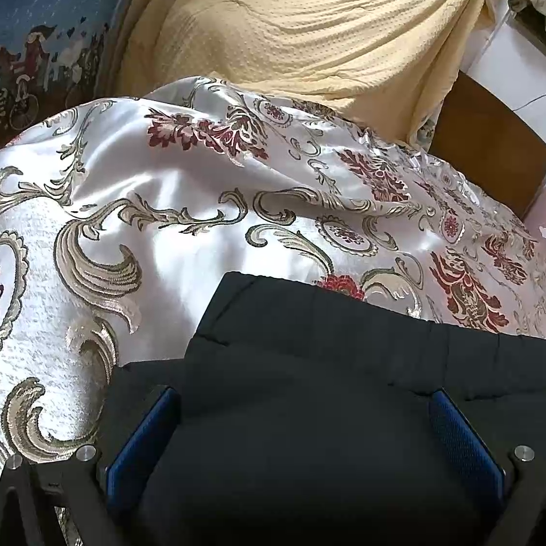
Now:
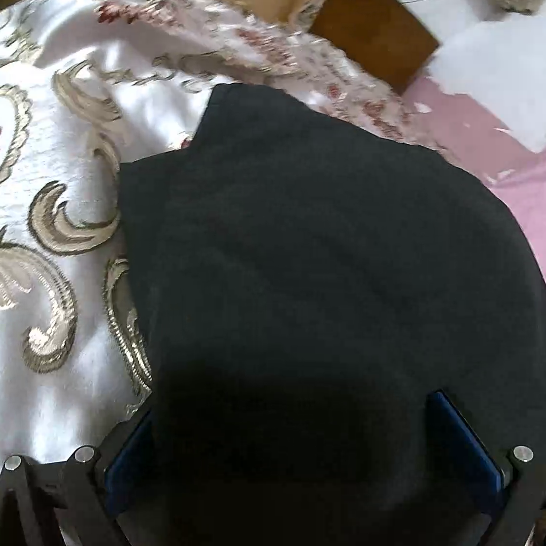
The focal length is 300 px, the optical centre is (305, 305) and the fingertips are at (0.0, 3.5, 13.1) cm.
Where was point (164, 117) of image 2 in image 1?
[204, 285]
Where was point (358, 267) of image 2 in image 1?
out of view
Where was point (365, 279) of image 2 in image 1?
out of view
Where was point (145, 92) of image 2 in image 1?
[190, 246]
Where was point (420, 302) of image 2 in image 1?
out of view
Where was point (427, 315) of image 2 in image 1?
out of view
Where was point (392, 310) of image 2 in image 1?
out of view
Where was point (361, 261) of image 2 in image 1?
out of view
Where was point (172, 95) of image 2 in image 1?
[225, 251]
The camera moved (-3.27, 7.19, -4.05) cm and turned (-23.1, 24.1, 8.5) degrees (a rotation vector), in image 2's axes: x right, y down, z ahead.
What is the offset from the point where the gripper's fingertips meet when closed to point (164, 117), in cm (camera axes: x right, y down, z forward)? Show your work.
Same point in image 1: (204, 285)
Lens distortion: too large to triangulate
Estimated depth ≈ 16.2 cm
Right of the camera ≈ -9.8 cm
Down from the camera ≈ -13.1 cm
Offset = (right, down, depth) − fingertips = (-9.8, -13.1, 16.2) − (0.0, 3.5, 13.1) = (-9.8, -16.6, 3.1) cm
Would closing now pinch that exact spot? no
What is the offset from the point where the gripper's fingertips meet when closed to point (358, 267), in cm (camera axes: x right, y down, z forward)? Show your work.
Same point in image 1: out of view, so can't triangulate
Estimated depth ≈ 11.3 cm
Right of the camera = (x − centre x) × depth ÷ focal length = (358 − 305) × 11.3 ÷ 300 = 2.0 cm
Down from the camera = (y − centre y) × depth ÷ focal length = (267 − 305) × 11.3 ÷ 300 = -1.4 cm
Offset = (right, down, depth) − fingertips = (2.0, -1.4, 11.3) − (0.0, 3.5, 13.1) = (2.0, -4.9, -1.8) cm
Would closing now pinch that exact spot? no
